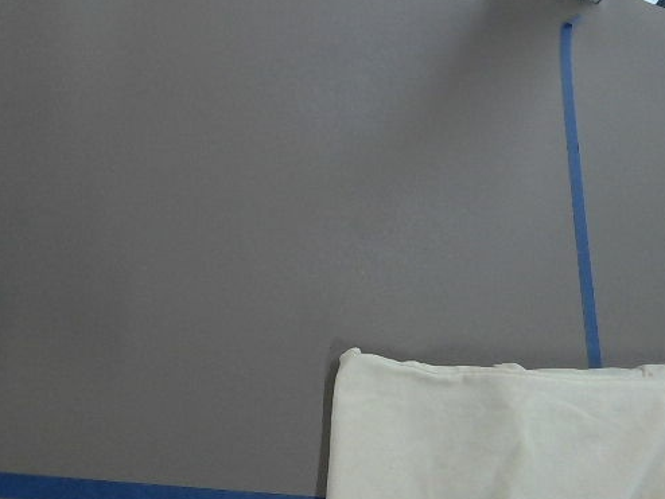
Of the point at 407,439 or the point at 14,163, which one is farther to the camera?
the point at 407,439

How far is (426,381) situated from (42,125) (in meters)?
0.23

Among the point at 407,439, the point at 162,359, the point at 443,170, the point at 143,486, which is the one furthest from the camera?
the point at 443,170

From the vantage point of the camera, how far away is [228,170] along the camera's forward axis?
0.33 m

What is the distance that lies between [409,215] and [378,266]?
0.131ft

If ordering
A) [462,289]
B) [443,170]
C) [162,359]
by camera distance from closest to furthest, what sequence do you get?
[162,359]
[462,289]
[443,170]

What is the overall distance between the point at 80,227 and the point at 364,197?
15.5 cm

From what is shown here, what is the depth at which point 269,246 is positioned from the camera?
12.88 inches

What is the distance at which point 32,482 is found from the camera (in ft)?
0.82

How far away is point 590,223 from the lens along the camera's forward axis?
41.9cm

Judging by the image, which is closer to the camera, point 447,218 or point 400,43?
point 447,218

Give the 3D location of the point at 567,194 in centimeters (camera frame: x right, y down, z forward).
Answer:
(15.4, -3.6, 42.0)

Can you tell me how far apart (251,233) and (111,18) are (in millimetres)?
142

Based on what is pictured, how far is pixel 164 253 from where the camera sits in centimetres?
30.5

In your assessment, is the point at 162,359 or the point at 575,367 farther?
the point at 575,367

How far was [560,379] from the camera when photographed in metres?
0.36

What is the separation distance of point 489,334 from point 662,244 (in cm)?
16.5

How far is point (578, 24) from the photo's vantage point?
1.583 ft

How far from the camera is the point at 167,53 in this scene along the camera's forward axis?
0.34 m

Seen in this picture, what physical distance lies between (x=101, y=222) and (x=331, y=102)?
0.503ft

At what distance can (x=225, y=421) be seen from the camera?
0.948ft

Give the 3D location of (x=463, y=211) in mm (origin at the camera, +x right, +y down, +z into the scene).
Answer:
(79, -23, 383)

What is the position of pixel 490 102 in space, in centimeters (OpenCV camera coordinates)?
(10.4, -9.7, 42.2)
